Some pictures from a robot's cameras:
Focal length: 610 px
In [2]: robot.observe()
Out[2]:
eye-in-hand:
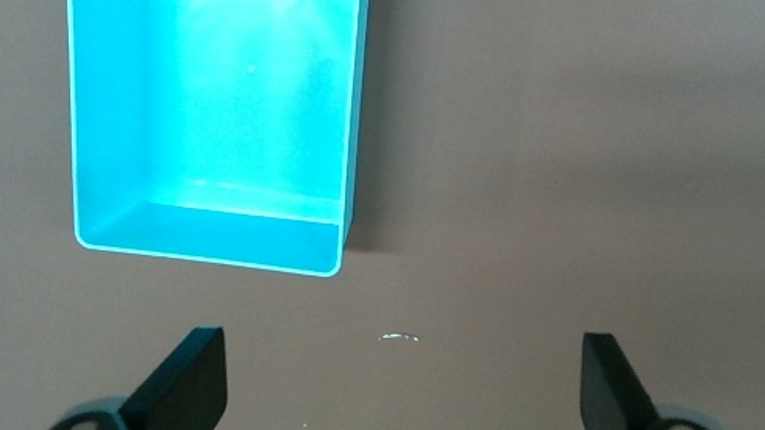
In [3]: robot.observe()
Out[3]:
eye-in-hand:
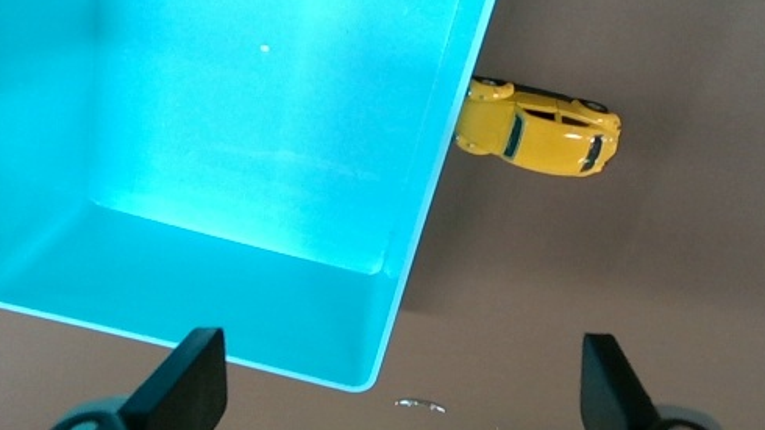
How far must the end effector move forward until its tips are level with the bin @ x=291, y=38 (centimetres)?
22.5 centimeters
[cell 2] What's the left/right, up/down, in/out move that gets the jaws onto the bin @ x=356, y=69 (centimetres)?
left by 6.7 centimeters, up by 9.0 centimeters, forward by 37.8 centimeters
